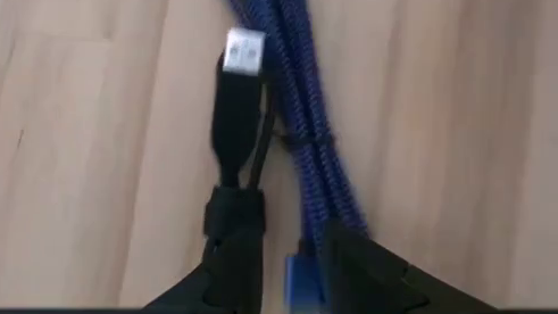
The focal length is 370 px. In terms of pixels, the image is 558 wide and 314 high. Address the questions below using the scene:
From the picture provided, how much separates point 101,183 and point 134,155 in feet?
0.06

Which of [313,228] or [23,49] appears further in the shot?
[23,49]

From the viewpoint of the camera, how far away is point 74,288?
5.44 inches

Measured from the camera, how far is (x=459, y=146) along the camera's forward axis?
0.456 ft

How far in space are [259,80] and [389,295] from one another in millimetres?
83

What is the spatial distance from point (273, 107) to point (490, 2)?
0.09 m

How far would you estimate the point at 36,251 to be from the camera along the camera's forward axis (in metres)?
0.14

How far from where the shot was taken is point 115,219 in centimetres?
14.2

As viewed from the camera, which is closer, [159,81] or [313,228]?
[313,228]

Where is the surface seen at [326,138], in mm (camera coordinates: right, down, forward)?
(17, -7, 133)

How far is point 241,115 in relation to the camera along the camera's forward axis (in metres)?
0.12

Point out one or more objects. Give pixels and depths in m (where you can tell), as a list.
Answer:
- silver plug [239,91]: 0.124 m
- blue braided USB cable [309,147]
- blue plug [306,306]: 0.126 m

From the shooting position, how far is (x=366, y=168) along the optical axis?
139mm

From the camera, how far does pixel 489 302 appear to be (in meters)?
0.13

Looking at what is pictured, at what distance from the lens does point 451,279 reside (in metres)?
0.13

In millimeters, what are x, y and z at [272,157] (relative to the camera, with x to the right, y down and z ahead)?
(-3, 0, 139)

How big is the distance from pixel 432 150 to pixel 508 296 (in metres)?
0.06
